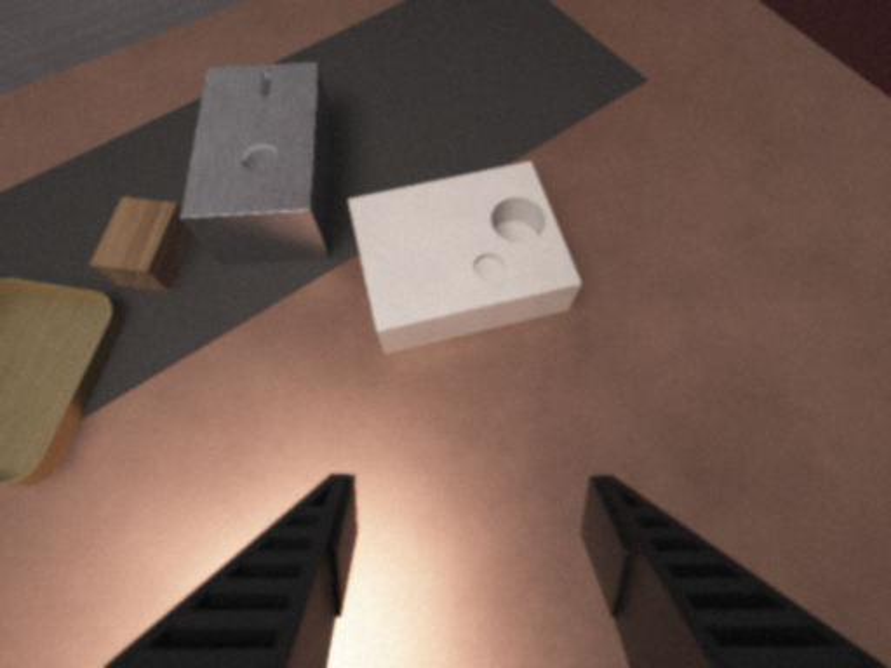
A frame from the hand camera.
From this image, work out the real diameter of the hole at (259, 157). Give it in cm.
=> 2.4
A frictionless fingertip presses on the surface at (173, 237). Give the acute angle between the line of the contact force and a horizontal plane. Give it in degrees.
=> 1
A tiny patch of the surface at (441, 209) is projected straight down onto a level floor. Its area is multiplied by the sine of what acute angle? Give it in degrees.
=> 90
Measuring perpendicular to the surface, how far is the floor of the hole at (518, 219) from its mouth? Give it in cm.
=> 2.6
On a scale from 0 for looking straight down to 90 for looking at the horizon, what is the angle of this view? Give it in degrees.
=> 23
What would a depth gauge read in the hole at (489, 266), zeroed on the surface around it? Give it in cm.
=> 0.6
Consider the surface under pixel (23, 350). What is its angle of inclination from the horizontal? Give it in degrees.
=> 0
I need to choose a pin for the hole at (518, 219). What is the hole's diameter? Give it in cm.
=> 3.5
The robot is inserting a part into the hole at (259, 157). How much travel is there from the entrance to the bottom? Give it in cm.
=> 0.5
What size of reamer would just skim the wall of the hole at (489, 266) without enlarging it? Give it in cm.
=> 2.0
